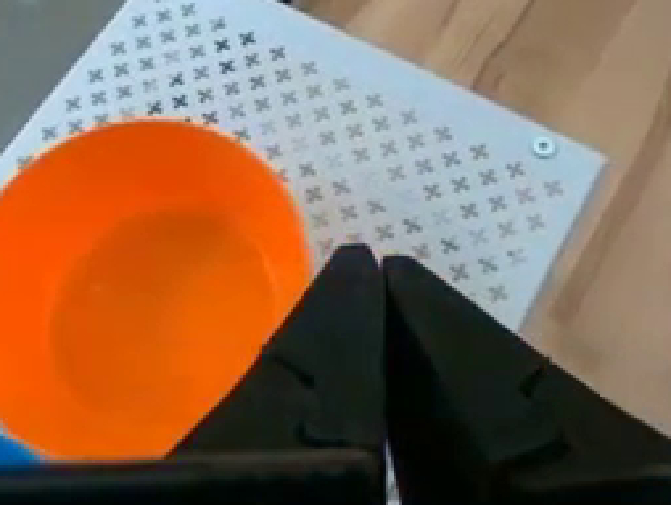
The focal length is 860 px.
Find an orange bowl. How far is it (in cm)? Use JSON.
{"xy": [128, 286], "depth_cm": 32.6}
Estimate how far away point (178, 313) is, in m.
0.32
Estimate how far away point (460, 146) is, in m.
0.34
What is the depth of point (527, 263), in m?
0.32
